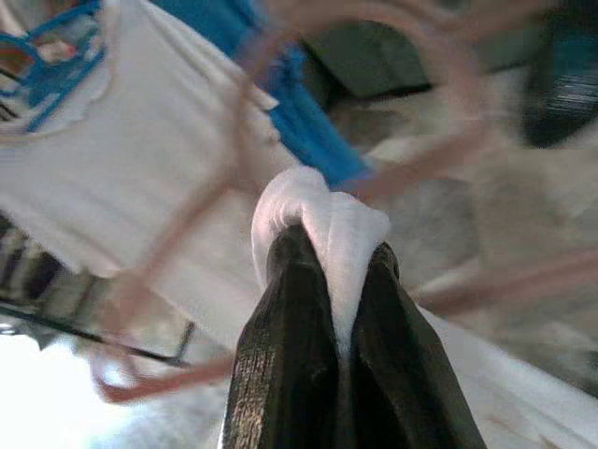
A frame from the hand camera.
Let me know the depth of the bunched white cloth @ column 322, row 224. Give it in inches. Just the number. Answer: 3.1
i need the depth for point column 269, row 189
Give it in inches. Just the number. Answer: 4.0
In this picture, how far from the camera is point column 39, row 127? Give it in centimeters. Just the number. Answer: 55.7
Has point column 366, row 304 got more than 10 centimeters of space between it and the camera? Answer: nope
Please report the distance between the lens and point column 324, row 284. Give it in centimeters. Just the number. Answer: 6.7
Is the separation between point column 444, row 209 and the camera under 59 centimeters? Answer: nope
